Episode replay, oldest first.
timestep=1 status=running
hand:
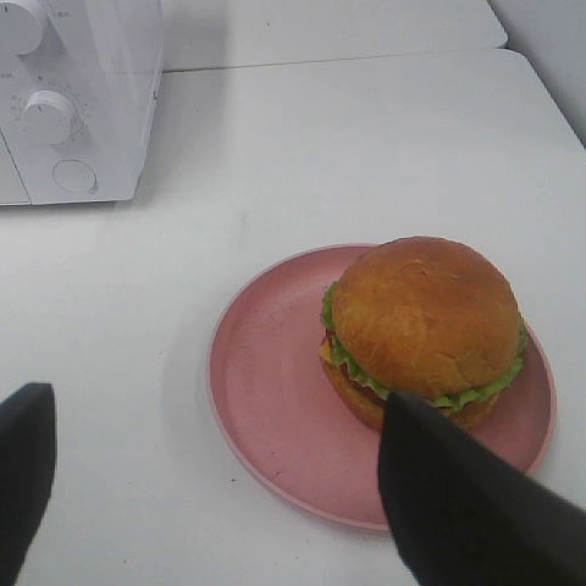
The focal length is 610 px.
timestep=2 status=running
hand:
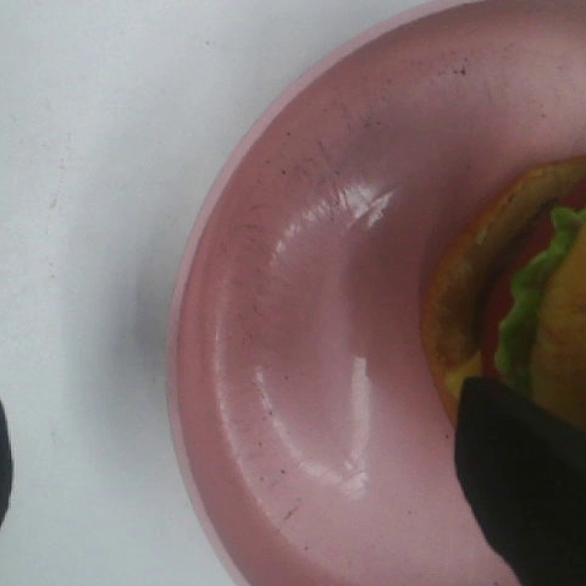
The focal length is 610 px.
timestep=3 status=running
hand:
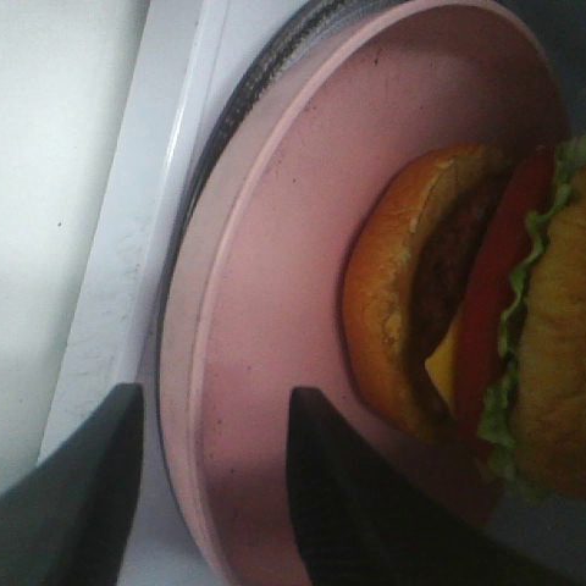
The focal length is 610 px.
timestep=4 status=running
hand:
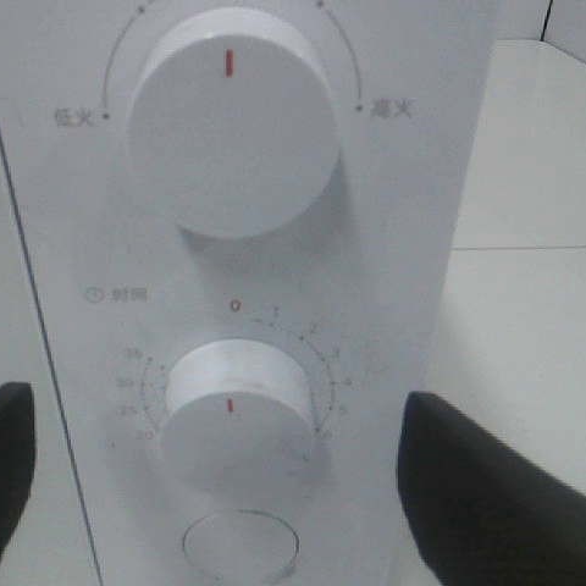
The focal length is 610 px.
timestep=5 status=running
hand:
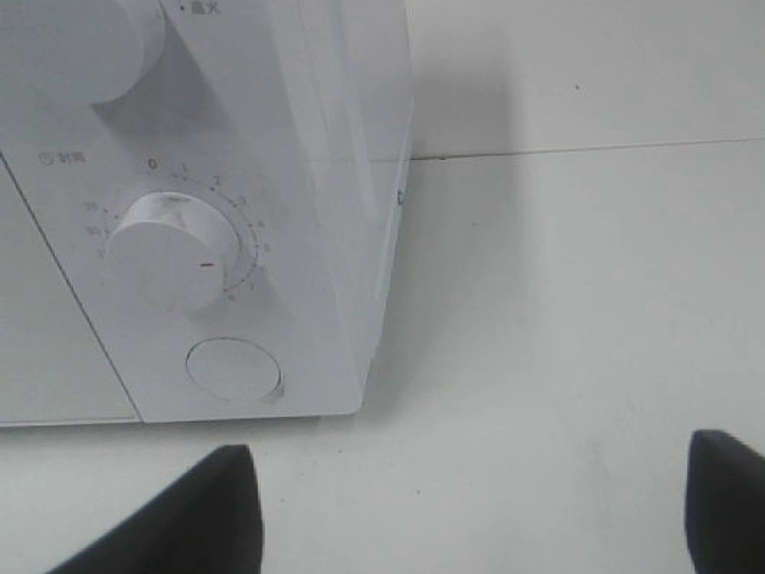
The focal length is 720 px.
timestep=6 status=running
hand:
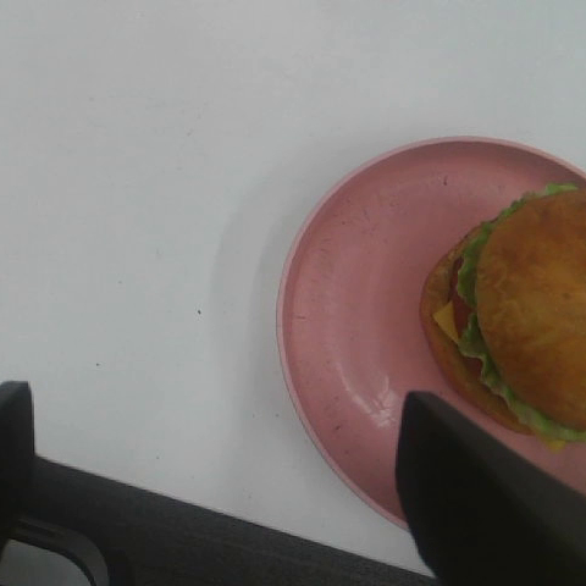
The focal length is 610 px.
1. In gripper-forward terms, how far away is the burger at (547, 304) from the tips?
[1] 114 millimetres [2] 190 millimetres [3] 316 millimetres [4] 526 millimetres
[1]
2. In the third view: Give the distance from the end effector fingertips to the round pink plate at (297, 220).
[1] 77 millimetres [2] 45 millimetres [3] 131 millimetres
[1]
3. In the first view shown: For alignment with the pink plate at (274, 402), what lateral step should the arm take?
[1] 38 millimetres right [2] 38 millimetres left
[1]
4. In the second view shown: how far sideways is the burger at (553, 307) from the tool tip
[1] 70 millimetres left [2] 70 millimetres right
[2]
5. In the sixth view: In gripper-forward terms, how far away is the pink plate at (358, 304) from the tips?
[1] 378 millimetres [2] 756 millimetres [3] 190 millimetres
[3]
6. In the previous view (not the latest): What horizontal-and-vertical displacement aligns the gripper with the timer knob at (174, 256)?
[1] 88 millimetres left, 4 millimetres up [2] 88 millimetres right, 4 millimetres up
[1]
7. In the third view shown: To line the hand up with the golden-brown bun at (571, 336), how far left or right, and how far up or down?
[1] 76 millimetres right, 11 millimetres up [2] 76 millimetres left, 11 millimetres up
[1]
